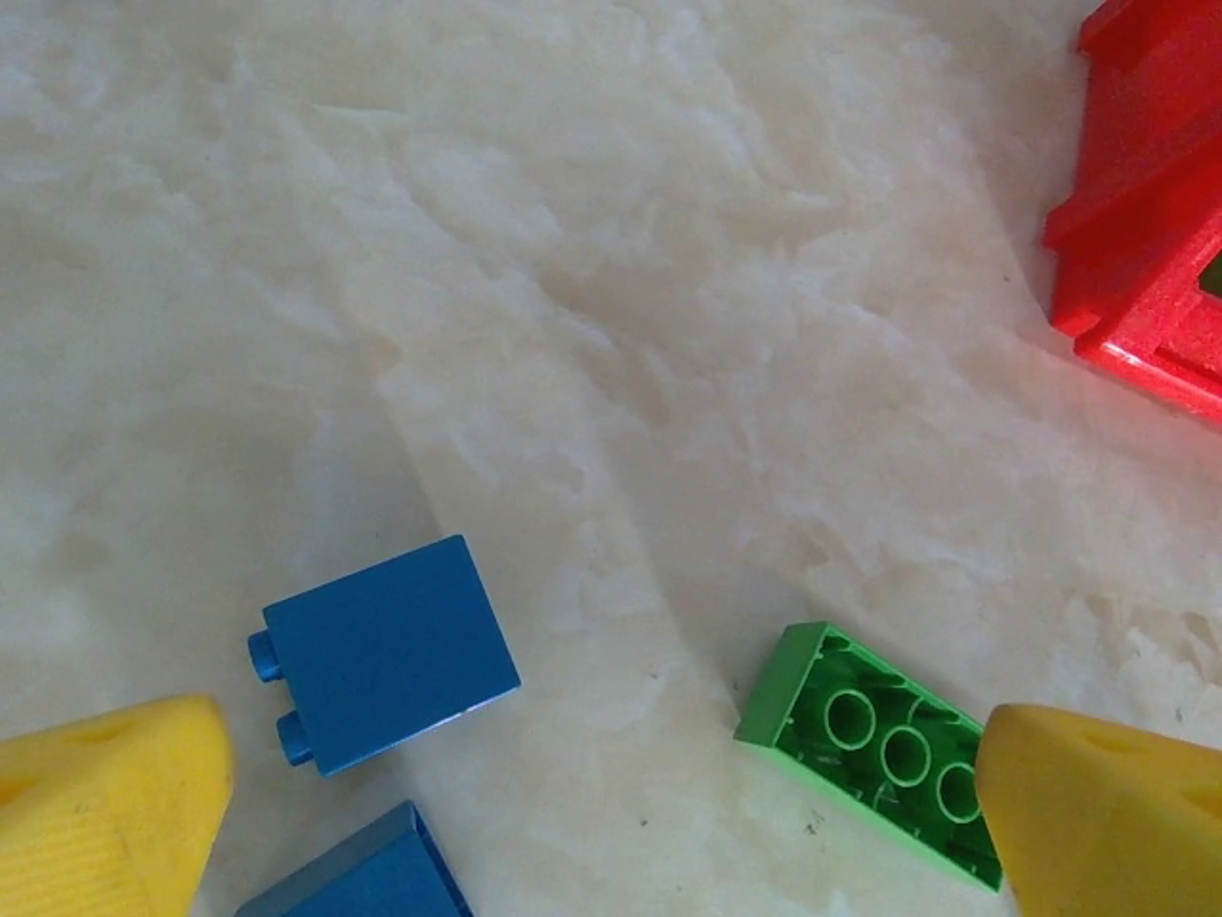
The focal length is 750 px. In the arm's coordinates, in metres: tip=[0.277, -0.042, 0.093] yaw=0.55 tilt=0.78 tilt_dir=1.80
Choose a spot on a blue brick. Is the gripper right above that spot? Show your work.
Blue brick: pixel (388, 650)
Spot straight below the gripper: (496, 713)
Offset right in the image ≈ -0.025 m
Offset up in the image ≈ 0.012 m
Image right, in the arm's axes = (cos(yaw), sin(yaw)) = (cos(0.55), sin(0.55)) = (0.853, 0.523)
Image up, in the arm's axes = (-sin(yaw), cos(yaw)) = (-0.523, 0.853)
Move = offset right * image right + offset up * image up = -0.025 * (0.853, 0.523) + 0.012 * (-0.523, 0.853) = (-0.028, -0.003) m
Target = tip + move = (0.277, -0.042) + (-0.028, -0.003) = (0.249, -0.045) m
Length of the move = sqrt((-0.028)^2 + (-0.003)^2) = 0.028 m
Lined up (within 0.02 m)? 0.028 >= 0.02, so no
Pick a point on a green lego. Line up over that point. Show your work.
Green lego: pixel (833, 711)
Spot straight below the gripper: (496, 713)
Offset right in the image ≈ 0.078 m
Offset up in the image ≈ 0.000 m
Image right, in the arm's axes = (cos(yaw), sin(yaw)) = (cos(0.55), sin(0.55)) = (0.853, 0.523)
Image up, in the arm's axes = (-sin(yaw), cos(yaw)) = (-0.523, 0.853)
Move = offset right * image right + offset up * image up = 0.078 * (0.853, 0.523) + 0.000 * (-0.523, 0.853) = (0.067, 0.041) m
Target = tip + move = (0.277, -0.042) + (0.067, 0.041) = (0.344, -0.001) m
Length of the move = sqrt(0.067^2 + 0.041^2) = 0.079 m
Lined up to begin with (within 0.02 m)? 0.079 >= 0.02, so no
